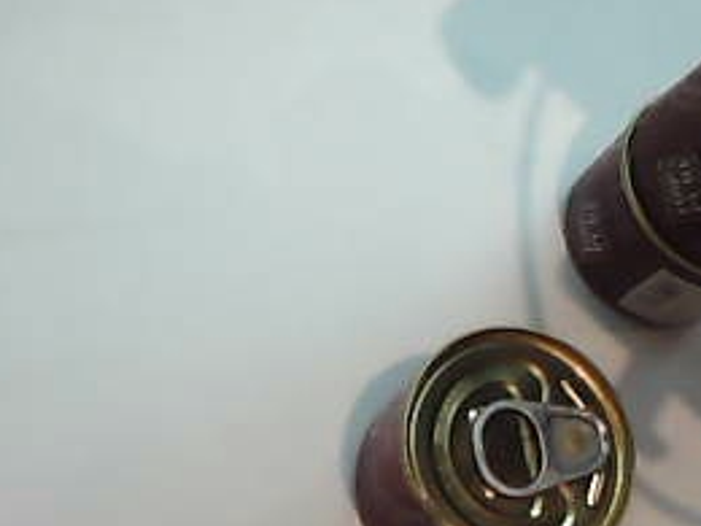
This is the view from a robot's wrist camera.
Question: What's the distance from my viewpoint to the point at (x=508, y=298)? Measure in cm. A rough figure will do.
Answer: Somewhere near 31 centimetres.

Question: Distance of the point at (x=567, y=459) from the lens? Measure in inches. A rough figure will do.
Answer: Approximately 10 inches.

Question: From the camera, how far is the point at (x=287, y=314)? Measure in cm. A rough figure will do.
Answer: Estimated at 29 centimetres.

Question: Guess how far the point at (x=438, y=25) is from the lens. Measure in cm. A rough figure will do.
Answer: The camera is 34 centimetres from the point at (x=438, y=25).

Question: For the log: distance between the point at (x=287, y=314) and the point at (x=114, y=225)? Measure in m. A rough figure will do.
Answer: That's roughly 0.04 metres.

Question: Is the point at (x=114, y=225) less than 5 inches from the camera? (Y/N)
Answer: N

